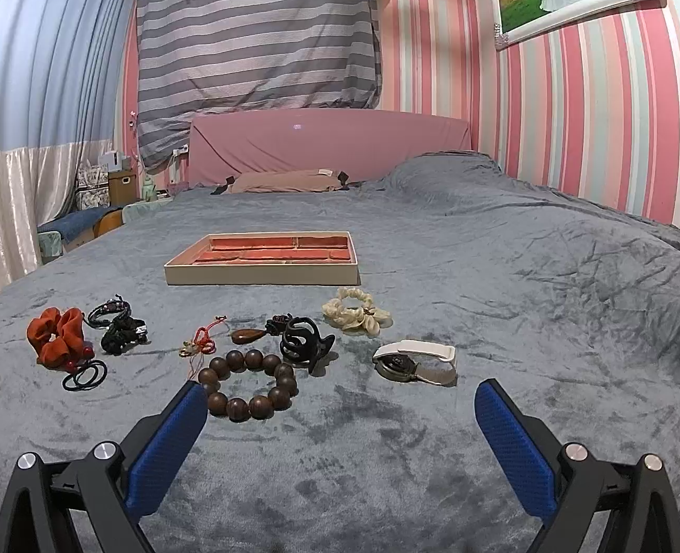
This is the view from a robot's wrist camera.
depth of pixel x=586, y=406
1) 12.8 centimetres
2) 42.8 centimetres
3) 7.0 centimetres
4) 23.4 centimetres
4)
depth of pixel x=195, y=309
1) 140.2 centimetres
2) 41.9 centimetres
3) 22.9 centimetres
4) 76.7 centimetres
2)
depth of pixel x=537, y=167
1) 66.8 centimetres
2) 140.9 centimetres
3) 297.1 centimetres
2)
